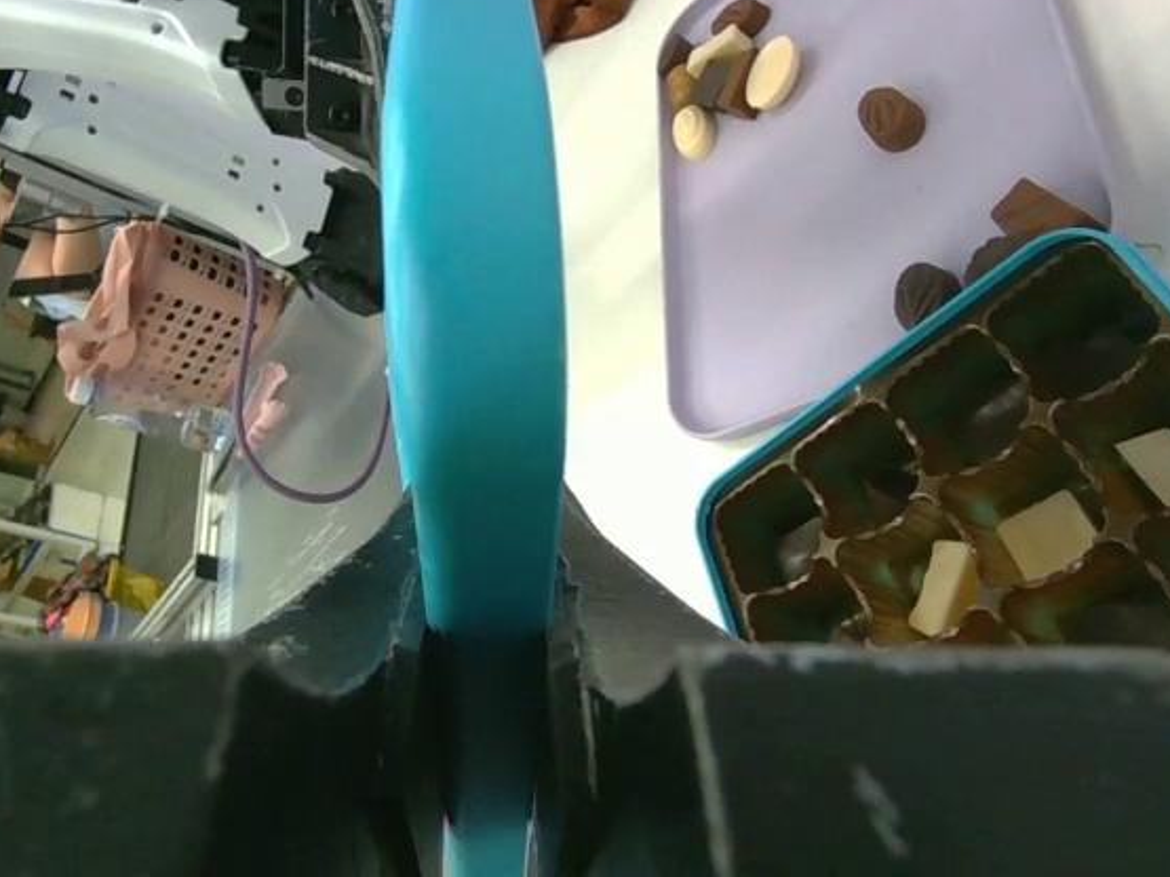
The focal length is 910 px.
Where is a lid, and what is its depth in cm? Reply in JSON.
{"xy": [915, 11], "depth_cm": 44.2}
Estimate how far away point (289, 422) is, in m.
0.950
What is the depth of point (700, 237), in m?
0.519
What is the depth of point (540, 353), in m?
0.067
